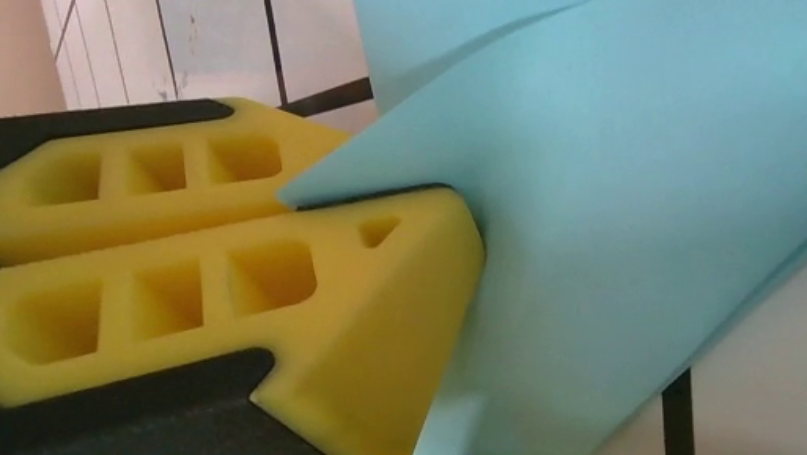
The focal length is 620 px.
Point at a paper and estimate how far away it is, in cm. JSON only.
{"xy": [653, 148], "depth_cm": 6.5}
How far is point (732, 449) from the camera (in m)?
0.065
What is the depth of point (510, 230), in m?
0.085
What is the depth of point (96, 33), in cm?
33.0
